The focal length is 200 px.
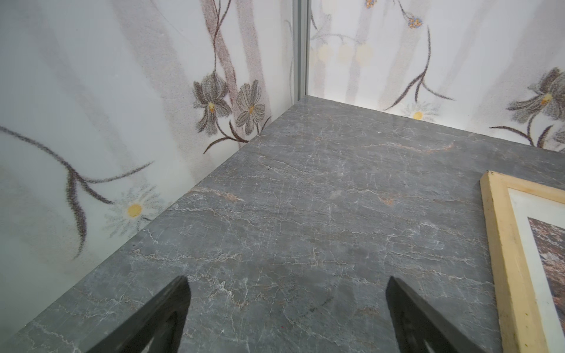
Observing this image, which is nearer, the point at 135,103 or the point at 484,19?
the point at 135,103

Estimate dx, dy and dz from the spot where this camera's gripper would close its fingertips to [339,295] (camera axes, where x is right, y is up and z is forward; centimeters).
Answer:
(5.4, -6.9, 11.5)

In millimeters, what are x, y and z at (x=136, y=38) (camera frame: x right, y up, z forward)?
(-186, 154, 240)

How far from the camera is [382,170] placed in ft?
1.119

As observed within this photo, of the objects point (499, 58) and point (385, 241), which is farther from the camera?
point (499, 58)

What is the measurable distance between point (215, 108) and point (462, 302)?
1.405 feet

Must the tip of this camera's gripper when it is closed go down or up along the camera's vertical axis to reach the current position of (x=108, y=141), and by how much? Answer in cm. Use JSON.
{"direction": "up", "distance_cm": 9.0}

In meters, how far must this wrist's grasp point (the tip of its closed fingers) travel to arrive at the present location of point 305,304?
0.135

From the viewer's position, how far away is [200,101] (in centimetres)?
33.8

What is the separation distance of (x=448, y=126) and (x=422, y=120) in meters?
0.053

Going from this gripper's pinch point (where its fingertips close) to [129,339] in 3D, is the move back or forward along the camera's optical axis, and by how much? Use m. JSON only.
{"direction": "back", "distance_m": 0.030}

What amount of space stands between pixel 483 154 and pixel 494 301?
271 millimetres

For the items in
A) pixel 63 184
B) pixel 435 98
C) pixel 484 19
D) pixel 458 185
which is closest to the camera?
pixel 63 184

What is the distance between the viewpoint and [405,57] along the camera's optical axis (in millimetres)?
435

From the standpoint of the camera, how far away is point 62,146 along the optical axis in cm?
21.3

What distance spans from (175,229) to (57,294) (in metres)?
0.152

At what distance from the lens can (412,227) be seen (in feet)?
0.864

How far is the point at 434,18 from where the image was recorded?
0.381 meters

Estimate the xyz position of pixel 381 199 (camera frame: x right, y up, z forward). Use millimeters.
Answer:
(139, -36, 296)

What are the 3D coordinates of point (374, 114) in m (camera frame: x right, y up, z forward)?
(0.205, 0.136, 0.478)

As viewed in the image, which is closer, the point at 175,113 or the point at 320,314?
the point at 320,314

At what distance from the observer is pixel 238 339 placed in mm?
186

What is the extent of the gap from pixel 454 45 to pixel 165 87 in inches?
20.78

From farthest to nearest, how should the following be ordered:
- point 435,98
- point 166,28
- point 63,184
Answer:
point 435,98
point 166,28
point 63,184

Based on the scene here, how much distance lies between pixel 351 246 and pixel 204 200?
0.221 meters

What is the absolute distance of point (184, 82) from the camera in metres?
0.305

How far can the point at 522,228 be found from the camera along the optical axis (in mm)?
244
